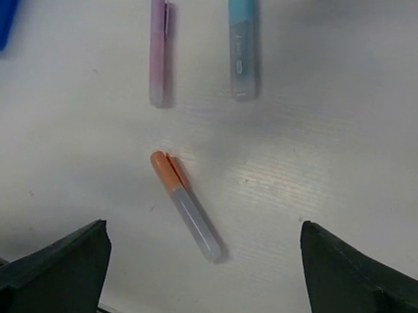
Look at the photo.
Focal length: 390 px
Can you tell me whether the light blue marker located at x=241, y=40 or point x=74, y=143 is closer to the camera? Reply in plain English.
Pretty sure it's the light blue marker located at x=241, y=40.
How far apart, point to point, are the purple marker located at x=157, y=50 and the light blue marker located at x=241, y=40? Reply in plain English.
Looks like 8.9 cm.
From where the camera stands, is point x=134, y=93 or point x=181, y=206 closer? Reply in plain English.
Should be point x=181, y=206.
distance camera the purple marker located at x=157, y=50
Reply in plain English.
Estimated at 40.4 cm.
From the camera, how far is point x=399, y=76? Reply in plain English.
About 32.3 cm from the camera.
